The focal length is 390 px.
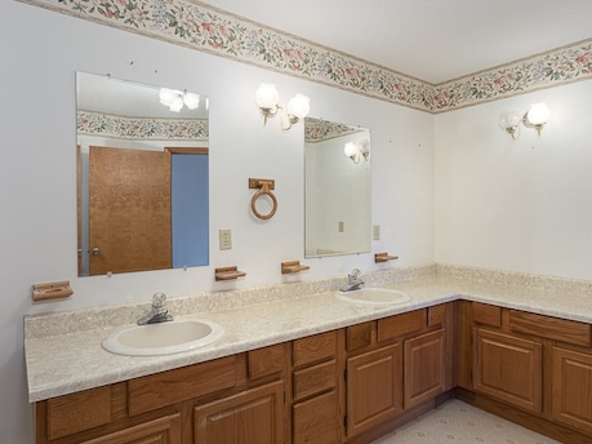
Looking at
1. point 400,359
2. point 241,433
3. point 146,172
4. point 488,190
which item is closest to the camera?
point 241,433

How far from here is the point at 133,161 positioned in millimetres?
1861

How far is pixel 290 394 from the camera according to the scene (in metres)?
1.77

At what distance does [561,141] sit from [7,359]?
3232 millimetres

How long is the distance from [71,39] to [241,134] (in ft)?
2.86

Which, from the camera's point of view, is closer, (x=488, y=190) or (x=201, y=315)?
(x=201, y=315)

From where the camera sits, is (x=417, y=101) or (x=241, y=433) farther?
(x=417, y=101)

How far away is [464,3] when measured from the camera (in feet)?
6.53

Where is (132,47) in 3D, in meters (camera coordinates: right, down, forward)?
(-0.76, -0.81, 1.86)

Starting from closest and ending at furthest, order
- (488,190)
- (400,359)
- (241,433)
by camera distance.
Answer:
1. (241,433)
2. (400,359)
3. (488,190)

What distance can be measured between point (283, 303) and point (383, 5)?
1688 mm

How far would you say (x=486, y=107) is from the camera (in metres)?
2.94

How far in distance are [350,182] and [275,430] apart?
5.36 feet

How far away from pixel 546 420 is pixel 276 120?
7.75 feet

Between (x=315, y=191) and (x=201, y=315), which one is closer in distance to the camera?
(x=201, y=315)

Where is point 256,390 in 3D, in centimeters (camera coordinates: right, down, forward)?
(-17, 72, 165)

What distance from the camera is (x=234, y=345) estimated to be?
1543mm

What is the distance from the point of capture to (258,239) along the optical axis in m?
2.26

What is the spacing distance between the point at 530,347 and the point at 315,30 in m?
2.25

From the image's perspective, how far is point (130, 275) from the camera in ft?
6.06

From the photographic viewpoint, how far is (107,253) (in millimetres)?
1790

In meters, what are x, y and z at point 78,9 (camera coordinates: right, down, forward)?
(-0.93, -0.91, 1.71)

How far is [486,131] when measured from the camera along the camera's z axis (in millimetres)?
2950
